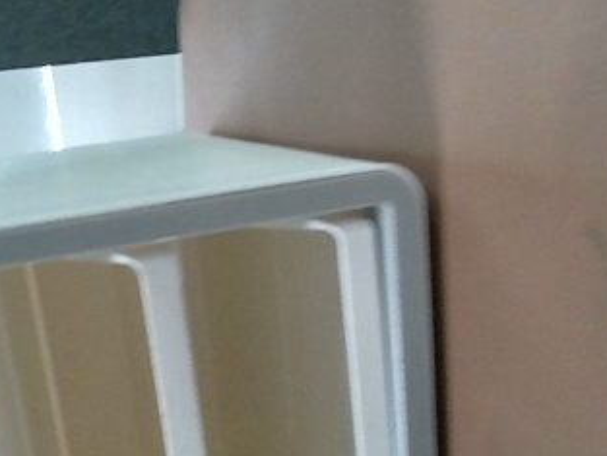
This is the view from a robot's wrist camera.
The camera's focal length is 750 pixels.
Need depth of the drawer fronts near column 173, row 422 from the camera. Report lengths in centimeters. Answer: 23.6 cm.
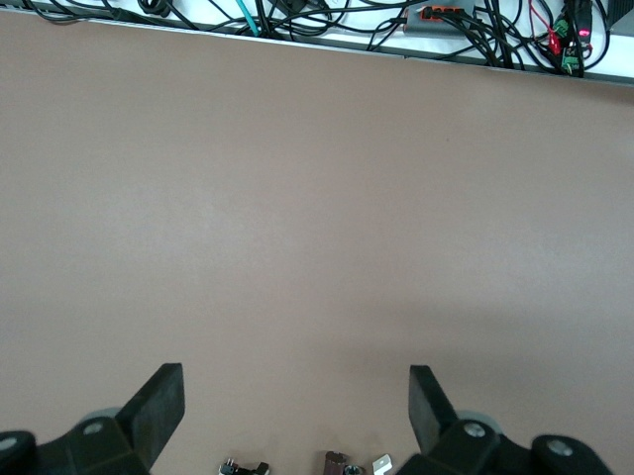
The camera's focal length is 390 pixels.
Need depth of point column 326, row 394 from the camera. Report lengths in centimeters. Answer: 54.0 cm.
